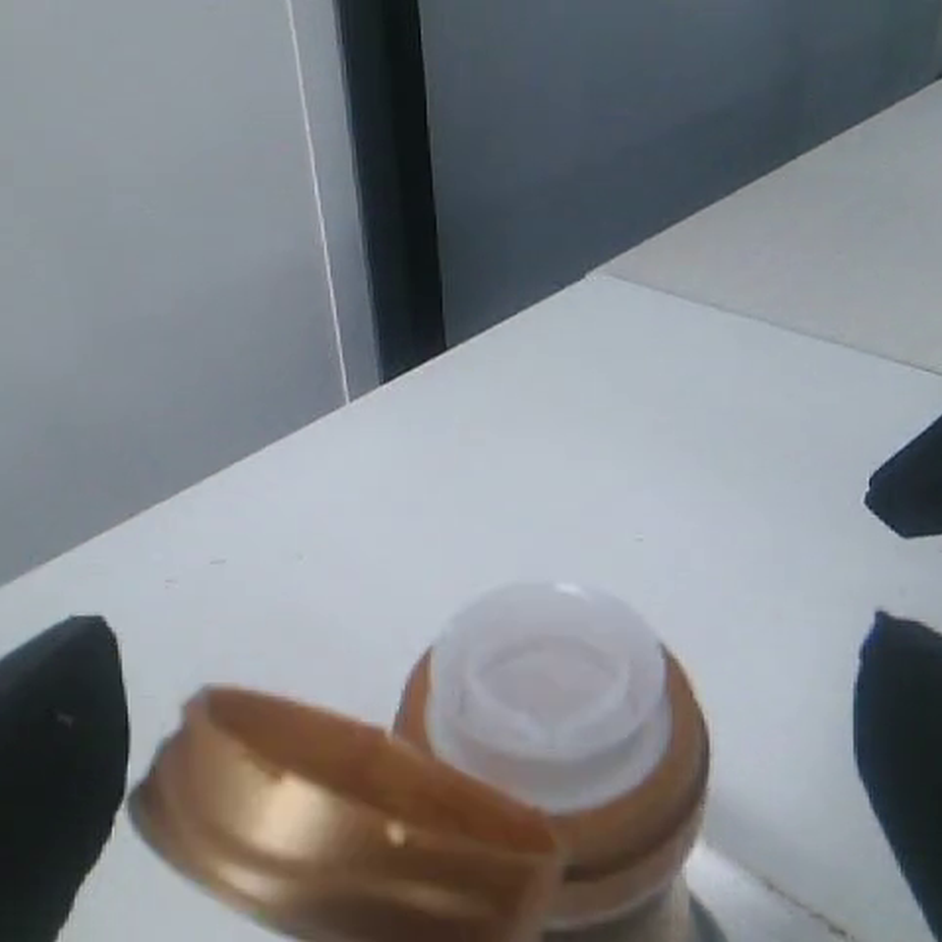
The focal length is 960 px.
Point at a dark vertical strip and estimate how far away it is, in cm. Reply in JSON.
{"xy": [382, 52], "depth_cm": 93.1}
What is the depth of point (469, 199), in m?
1.078
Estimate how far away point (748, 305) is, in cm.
74.0
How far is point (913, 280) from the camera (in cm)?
75.8
